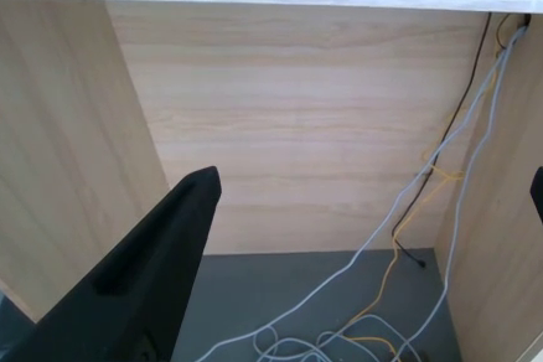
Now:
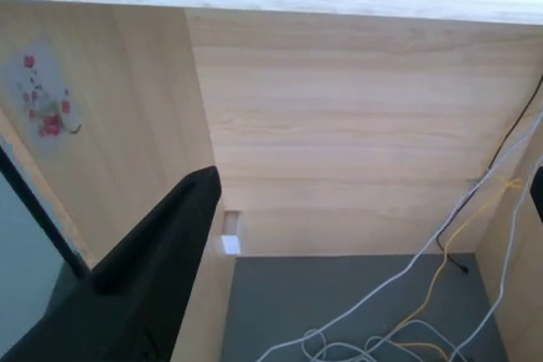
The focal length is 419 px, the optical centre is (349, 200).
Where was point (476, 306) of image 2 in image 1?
[429, 300]
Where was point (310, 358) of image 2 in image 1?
[260, 354]
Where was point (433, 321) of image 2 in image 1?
[386, 316]
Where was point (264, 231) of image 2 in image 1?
[218, 228]
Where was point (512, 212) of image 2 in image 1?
[455, 205]
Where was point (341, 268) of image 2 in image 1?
[298, 264]
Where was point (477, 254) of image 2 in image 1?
[436, 249]
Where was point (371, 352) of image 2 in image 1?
[322, 347]
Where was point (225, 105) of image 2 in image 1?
[160, 102]
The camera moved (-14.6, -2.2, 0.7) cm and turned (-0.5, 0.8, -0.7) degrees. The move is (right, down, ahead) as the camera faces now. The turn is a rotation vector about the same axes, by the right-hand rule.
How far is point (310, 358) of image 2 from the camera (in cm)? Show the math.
Match in image 1: (260, 354)
Lens distortion: small
With the camera's turn undone = (260, 354) rotated by (0.5, -0.8, 0.7) degrees = (252, 349)
Shift in x = 252 - 310 = -58 px
Pixels from centre = 252 - 349 = -97 px
Depth = (focal length * move right - pixels from centre * move ahead) / shift = (419 * (-14.6) - (-97) * 0.7) / (-58) = (-6117.4 - (-67.9)) / (-58) = -6049.5 / (-58) = 104.3 cm
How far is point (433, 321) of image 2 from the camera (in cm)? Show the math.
Match in image 1: (386, 316)
Lens distortion: small
With the camera's turn undone = (386, 316) rotated by (0.5, -0.8, 0.7) degrees = (379, 312)
Shift in x = 379 - 433 = -54 px
Pixels from centre = 379 - 349 = 30 px
Depth = (focal length * move right - pixels from centre * move ahead) / shift = (419 * (-14.6) - 30 * 0.7) / (-54) = (-6117.4 - 21) / (-54) = -6138.4 / (-54) = 113.7 cm
